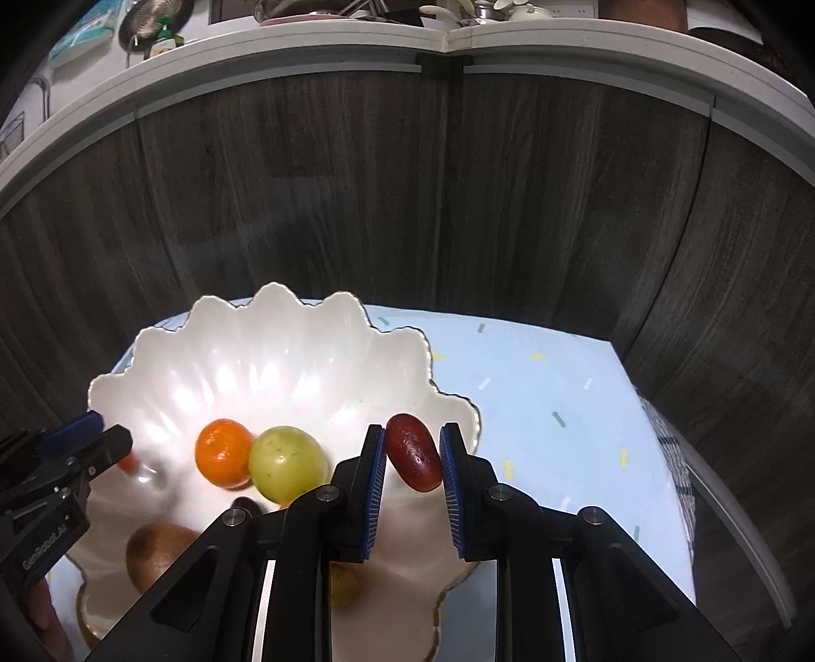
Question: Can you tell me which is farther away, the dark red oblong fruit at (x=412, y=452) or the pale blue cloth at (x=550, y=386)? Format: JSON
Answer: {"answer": "pale blue cloth"}

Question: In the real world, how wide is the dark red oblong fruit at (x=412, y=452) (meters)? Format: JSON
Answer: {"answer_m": 0.017}

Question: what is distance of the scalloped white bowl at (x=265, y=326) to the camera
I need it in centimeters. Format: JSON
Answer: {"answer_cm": 22.5}

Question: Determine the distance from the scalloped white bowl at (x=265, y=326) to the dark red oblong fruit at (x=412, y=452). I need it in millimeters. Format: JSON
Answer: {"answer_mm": 173}

